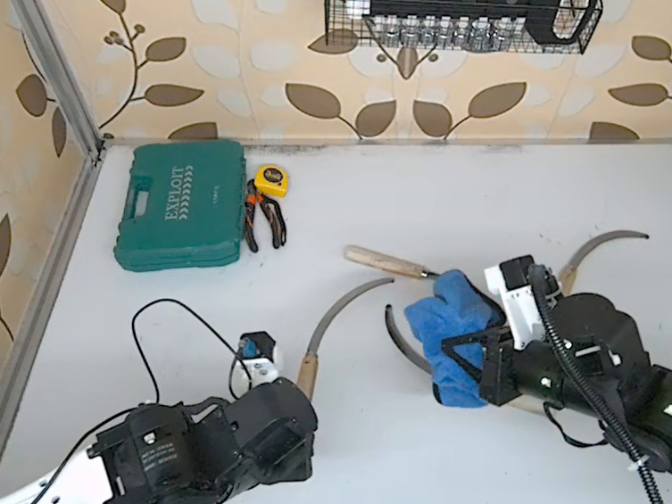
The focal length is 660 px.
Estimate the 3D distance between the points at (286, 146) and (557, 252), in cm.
52.3
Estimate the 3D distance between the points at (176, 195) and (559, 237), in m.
0.639
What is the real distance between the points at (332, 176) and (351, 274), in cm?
22.8
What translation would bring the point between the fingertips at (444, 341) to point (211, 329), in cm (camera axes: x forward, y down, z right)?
-9.9, -3.1, -24.4
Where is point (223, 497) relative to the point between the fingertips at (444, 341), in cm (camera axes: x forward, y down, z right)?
-22.6, 8.0, -20.5
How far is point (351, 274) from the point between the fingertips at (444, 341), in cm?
31.7
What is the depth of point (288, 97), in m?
1.190
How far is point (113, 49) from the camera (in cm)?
111.2
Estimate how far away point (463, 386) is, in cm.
72.5
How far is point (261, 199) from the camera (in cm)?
113.0
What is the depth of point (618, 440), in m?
0.553
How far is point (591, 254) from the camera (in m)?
1.078
